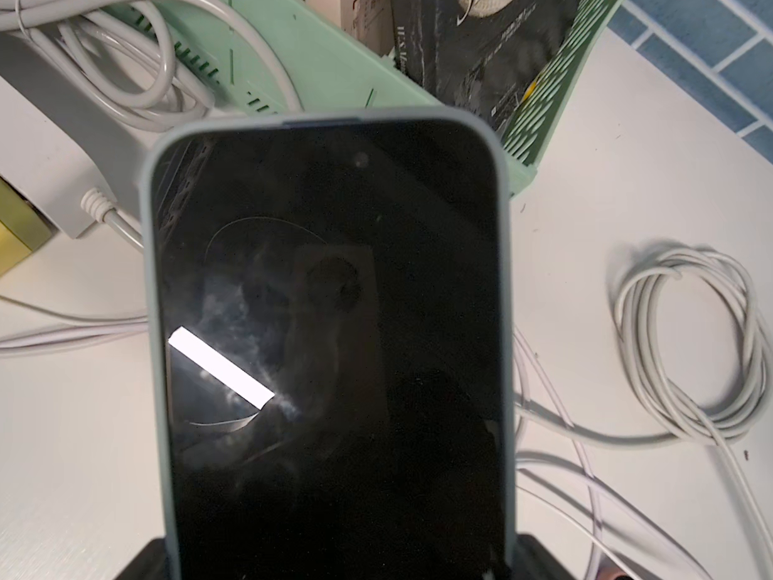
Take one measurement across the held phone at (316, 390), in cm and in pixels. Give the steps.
Physical size ≈ 6.7 cm
Edge pixels: (156, 402), (510, 376)
Size in pixels = √((510 − 156)² + (402 − 376)²) = 355 px
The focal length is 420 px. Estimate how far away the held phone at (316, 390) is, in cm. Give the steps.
Distance from the camera = focal length × physical size / size in pixels = 420 × 6.7 / 355 = 7.9 cm
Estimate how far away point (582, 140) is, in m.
0.33
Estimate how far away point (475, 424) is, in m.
0.08
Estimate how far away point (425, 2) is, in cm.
16.2
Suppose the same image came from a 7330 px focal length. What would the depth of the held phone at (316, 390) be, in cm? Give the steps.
Distance from the camera = focal length × physical size / size in pixels = 7330 × 6.7 / 355 = 138.3 cm
